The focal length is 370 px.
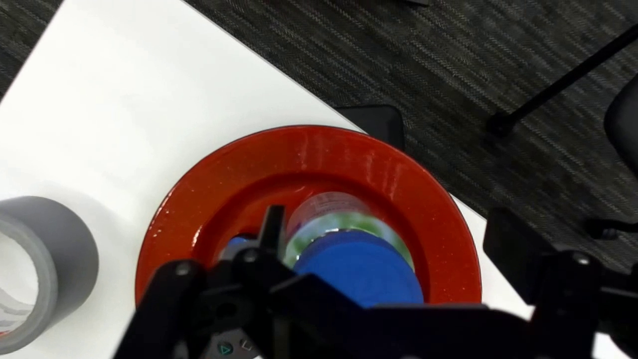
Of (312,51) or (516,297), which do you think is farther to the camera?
(312,51)

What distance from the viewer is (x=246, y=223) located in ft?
0.938

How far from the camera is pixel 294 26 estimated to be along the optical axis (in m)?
1.023

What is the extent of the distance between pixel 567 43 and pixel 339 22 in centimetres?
65.7

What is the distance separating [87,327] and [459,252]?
30.0cm

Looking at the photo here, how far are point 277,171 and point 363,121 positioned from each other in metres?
0.794

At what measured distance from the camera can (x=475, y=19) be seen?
1030mm

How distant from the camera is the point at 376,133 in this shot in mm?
1038

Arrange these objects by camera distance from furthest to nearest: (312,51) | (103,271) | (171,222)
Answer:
(312,51)
(103,271)
(171,222)

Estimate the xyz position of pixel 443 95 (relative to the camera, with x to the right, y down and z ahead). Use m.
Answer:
(0.354, -0.243, 1.048)

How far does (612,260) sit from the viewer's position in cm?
111.0

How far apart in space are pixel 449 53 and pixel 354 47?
10.67 inches

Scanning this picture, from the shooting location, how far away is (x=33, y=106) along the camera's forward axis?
279mm

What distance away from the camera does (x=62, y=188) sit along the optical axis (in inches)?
11.22

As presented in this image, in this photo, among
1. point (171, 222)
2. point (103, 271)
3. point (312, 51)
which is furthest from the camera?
point (312, 51)

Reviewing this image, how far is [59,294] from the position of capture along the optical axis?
0.830 feet

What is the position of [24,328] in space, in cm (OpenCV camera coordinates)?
(-20.1, 10.1, 24.9)

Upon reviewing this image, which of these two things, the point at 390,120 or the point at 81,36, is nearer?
the point at 81,36

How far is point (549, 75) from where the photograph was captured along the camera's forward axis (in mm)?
1052

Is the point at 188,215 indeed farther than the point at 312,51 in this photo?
No

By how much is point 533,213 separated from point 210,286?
118.6 cm

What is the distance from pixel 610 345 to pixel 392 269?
285 mm

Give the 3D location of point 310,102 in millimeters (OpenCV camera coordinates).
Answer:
(-8, -60, 283)
